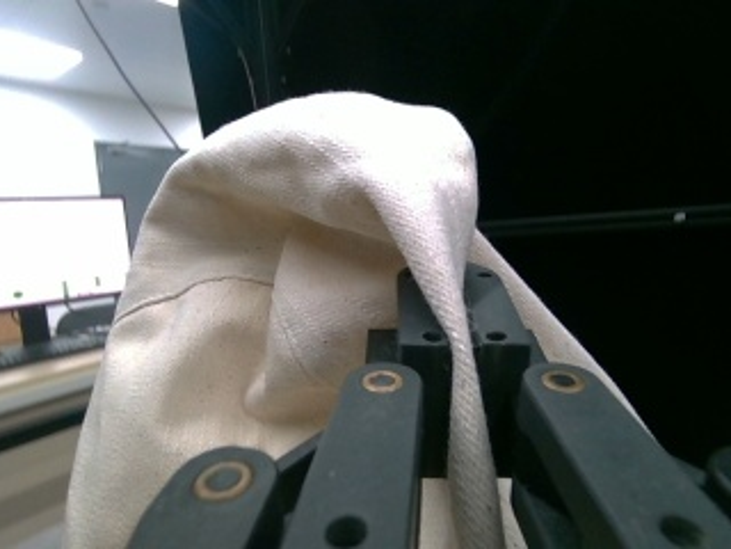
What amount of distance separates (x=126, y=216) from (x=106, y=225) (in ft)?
0.395

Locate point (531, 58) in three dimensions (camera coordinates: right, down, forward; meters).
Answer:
(0.326, -0.423, 0.949)

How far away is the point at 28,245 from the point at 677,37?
1910mm

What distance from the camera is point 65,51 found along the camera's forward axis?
2.737 m

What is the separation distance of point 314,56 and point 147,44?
2.300 metres

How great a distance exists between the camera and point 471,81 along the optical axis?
3.316 ft

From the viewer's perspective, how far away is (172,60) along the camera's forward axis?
3115 mm

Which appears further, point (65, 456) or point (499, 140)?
point (65, 456)

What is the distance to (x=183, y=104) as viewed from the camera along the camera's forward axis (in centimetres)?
326.1

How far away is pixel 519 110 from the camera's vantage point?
972mm

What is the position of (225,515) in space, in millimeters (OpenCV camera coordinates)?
(-15, 25, 53)

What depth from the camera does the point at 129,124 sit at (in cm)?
299.8

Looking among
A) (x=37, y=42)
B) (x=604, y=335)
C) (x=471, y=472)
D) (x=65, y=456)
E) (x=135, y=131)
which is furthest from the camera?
(x=135, y=131)

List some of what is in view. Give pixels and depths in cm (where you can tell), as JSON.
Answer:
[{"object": "lit monitor", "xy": [17, 252], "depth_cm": 168.4}, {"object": "hat", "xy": [286, 309]}]

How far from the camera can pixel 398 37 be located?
1075 millimetres

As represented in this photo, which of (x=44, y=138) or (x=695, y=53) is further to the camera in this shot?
(x=44, y=138)

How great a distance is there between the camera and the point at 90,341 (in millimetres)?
1780

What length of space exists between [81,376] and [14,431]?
14.61 inches
